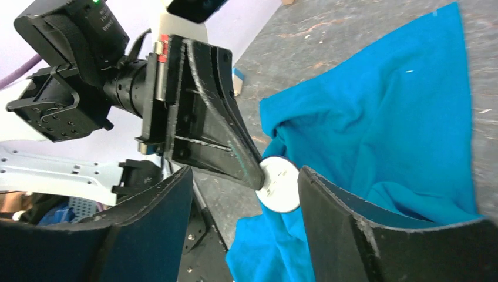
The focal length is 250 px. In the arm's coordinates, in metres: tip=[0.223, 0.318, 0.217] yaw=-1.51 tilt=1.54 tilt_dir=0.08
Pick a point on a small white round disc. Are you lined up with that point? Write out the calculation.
Small white round disc: pixel (277, 194)
Where the gripper would land, going straight down: (285, 194)
Gap right in the image ≈ -0.006 m
Gap up in the image ≈ 0.002 m
Image right, in the arm's axes = (cos(yaw), sin(yaw)) = (cos(-1.51), sin(-1.51)) = (0.061, -0.998)
Image up, in the arm's axes = (-sin(yaw), cos(yaw)) = (0.998, 0.061)
Move = gap right · image right + gap up · image up = -0.006 · (0.061, -0.998) + 0.002 · (0.998, 0.061) = (0.002, 0.006) m
Goal = tip + move = (0.223, 0.318) + (0.002, 0.006) = (0.225, 0.324) m
Distance to move = √(0.002² + 0.006²) = 0.006 m
Lined up (within 0.02 m)? 0.006 < 0.02, so yes
